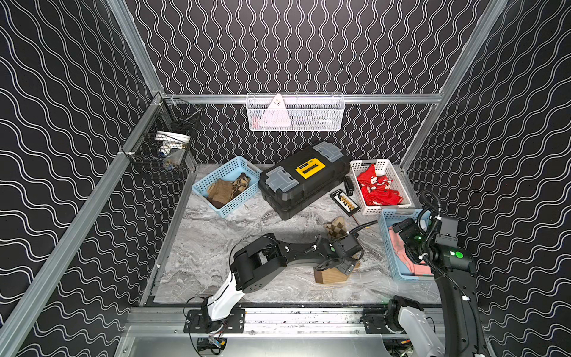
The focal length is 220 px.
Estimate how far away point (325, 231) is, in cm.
97.7
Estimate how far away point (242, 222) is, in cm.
100.3
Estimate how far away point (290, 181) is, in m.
0.921
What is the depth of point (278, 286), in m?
0.834
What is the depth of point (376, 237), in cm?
96.0
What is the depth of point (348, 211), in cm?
102.6
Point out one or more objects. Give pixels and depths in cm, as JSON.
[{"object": "red white striped sock", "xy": [377, 196], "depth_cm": 100.1}, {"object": "tan argyle sock", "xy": [241, 183], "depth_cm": 106.4}, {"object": "brown sock", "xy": [219, 192], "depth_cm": 100.5}, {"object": "red santa sock", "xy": [368, 184], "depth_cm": 103.4}, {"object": "black stapler", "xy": [348, 185], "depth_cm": 110.2}, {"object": "black toolbox yellow handle", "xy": [281, 185], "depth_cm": 90.9}]
